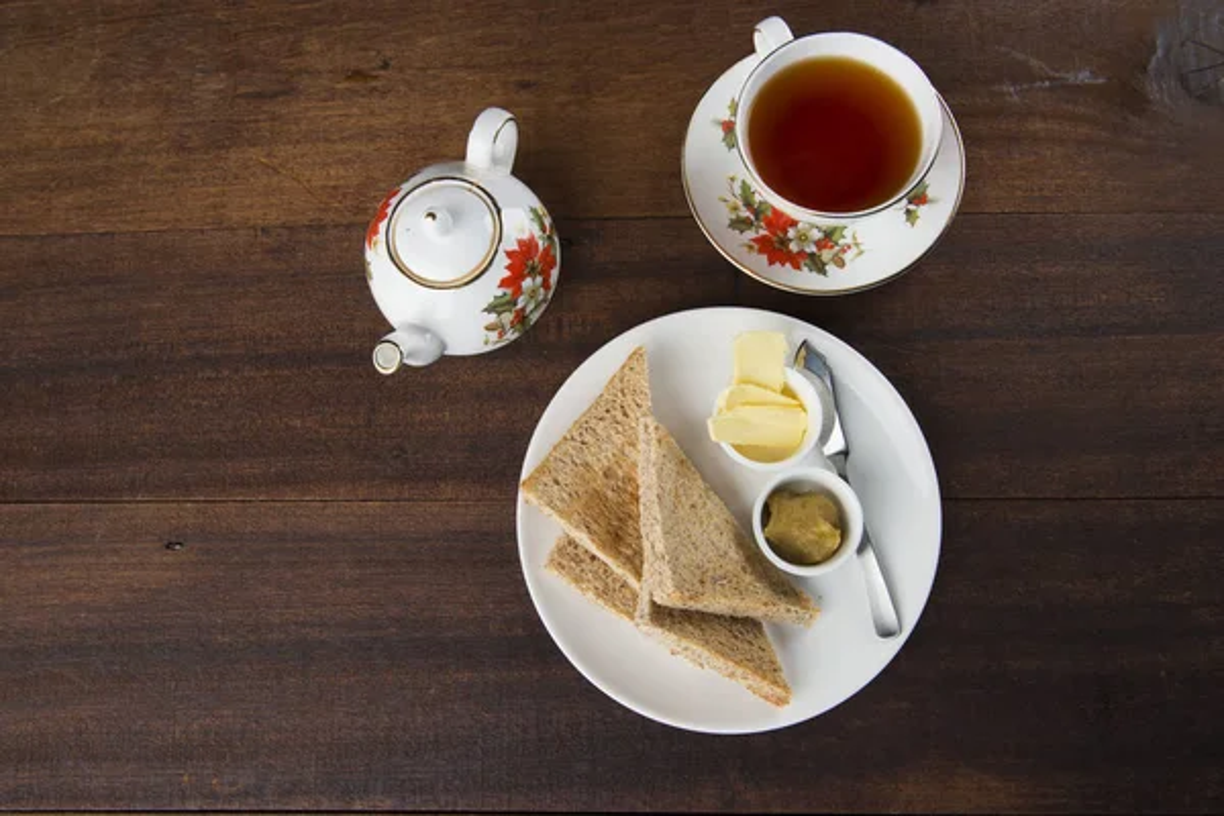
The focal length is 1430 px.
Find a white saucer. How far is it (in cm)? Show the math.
Pixel: (831, 241)
Edges: (682, 176), (935, 241)
Size in pixels = √((935 - 682)² + (241 - 176)²) = 261 px
Physical size ≈ 14.0 cm
Depth = focal length × physical size / size in pixels = 1430 × 14.0 / 261 = 76.7 cm
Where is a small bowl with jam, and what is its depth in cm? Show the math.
Pixel: (808, 521)
Edges: (753, 511), (861, 531)
Size in pixels = √((861 - 753)² + (531 - 511)²) = 110 px
Physical size ≈ 5.8 cm
Depth = focal length × physical size / size in pixels = 1430 × 5.8 / 110 = 75.4 cm
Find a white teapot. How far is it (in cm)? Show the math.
Pixel: (462, 253)
Edges: (417, 364), (513, 117)
Size in pixels = √((513 - 417)² + (364 - 117)²) = 265 px
Physical size ≈ 13.3 cm
Depth = focal length × physical size / size in pixels = 1430 × 13.3 / 265 = 71.8 cm
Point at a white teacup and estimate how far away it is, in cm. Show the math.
Pixel: (845, 47)
Edges: (753, 70), (939, 141)
Size in pixels = √((939 - 753)² + (141 - 70)²) = 199 px
Physical size ≈ 10.0 cm
Depth = focal length × physical size / size in pixels = 1430 × 10.0 / 199 = 71.9 cm
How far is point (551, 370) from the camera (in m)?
0.814
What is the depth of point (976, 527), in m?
0.799
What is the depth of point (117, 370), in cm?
83.6
